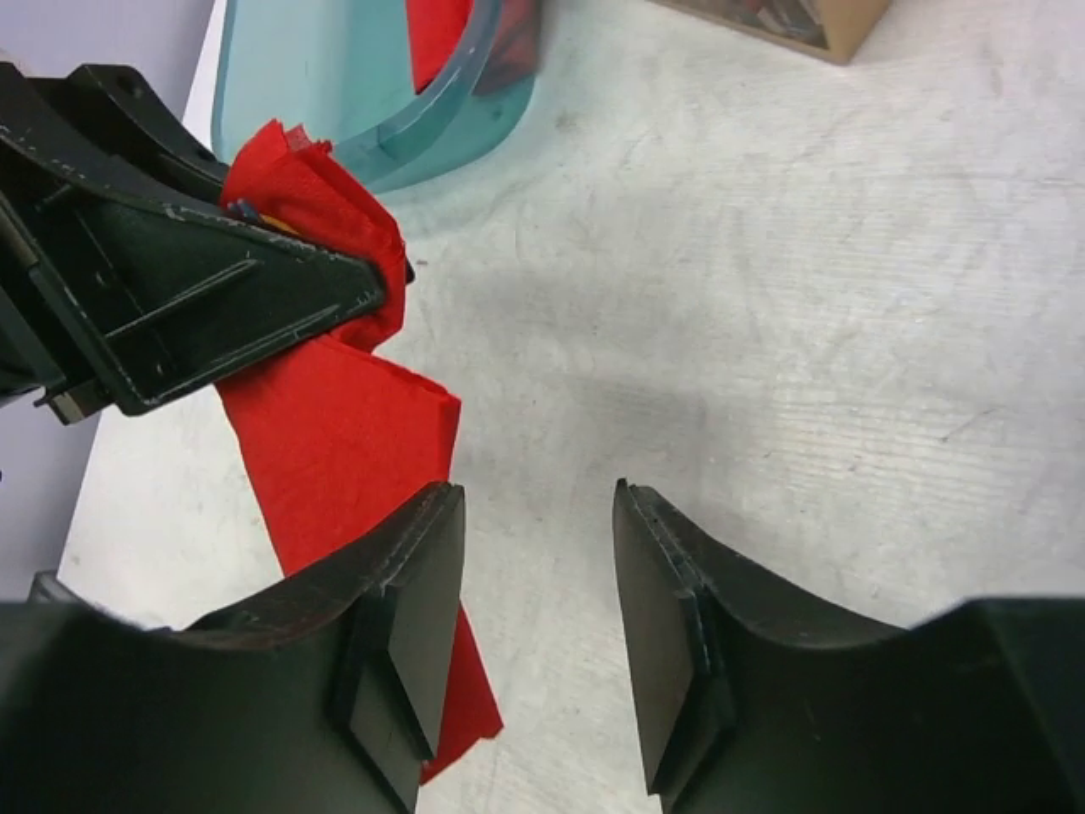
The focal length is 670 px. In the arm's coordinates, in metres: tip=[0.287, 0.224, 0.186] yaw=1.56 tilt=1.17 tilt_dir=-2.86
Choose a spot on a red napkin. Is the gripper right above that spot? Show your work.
Red napkin: pixel (344, 433)
Where the gripper would land: (761, 518)
Gap right in the image ≈ -0.061 m
Gap up in the image ≈ 0.017 m
Image right, in the arm's axes = (cos(yaw), sin(yaw)) = (cos(1.56), sin(1.56)) = (0.011, 1.000)
Image up, in the arm's axes = (-sin(yaw), cos(yaw)) = (-1.000, 0.011)
Move = gap right × image right + gap up × image up = -0.061 × (0.011, 1.000) + 0.017 × (-1.000, 0.011) = (-0.018, -0.061) m
New position = tip + move = (0.287, 0.224) + (-0.018, -0.061) = (0.269, 0.163) m
Distance to move = √((-0.018)² + (-0.061)²) = 0.064 m
Lined up (within 0.02 m)? 0.064 ≥ 0.02, so no
